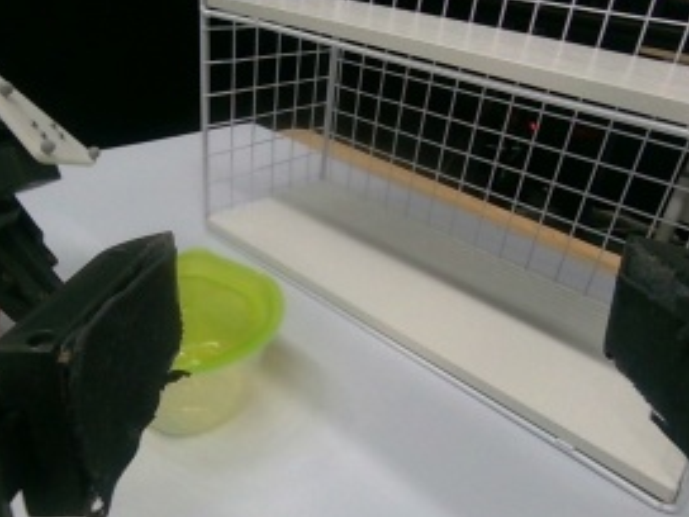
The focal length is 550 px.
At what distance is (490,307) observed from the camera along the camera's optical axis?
0.413 metres

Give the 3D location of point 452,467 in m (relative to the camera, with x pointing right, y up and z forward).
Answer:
(0.058, -0.113, 0.301)

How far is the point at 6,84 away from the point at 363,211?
0.326 metres

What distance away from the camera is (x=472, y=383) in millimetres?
350

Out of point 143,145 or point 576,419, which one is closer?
point 576,419

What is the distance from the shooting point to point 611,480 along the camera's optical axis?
303mm

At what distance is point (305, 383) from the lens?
0.344 meters

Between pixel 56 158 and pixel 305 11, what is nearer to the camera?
pixel 56 158

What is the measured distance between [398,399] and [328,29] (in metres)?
0.232

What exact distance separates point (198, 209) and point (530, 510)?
0.387 m

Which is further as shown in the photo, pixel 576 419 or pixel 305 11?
pixel 305 11

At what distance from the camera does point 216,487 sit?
10.75 inches

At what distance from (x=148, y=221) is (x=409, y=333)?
26.8 cm

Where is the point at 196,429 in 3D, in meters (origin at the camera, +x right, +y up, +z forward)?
(-0.081, -0.093, 0.303)

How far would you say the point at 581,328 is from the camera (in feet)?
1.327

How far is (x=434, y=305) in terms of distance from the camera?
41.0cm

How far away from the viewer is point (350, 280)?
42.8 cm

